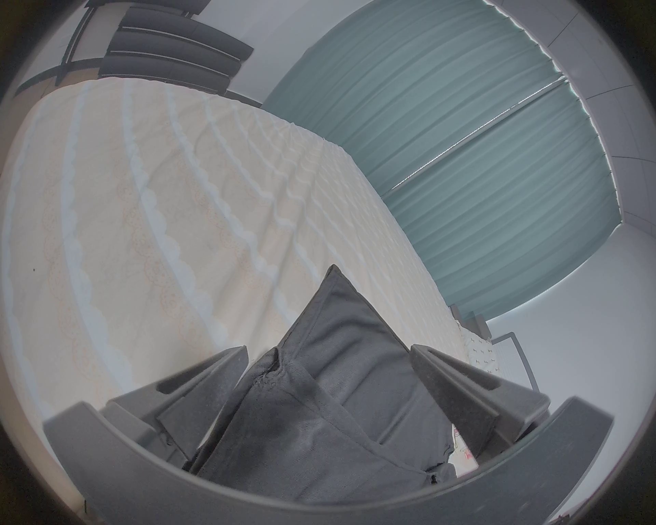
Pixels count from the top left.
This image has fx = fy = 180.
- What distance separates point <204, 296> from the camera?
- Approx. 12.7 centimeters.
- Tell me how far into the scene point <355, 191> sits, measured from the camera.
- Approx. 67.8 centimeters.
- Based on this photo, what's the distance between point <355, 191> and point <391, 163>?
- Approx. 96.6 centimeters.
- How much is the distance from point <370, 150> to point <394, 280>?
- Approx. 136.9 centimeters.
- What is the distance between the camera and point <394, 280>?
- Approx. 48.8 centimeters.
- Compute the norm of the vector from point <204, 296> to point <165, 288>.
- Approx. 3.2 centimeters.
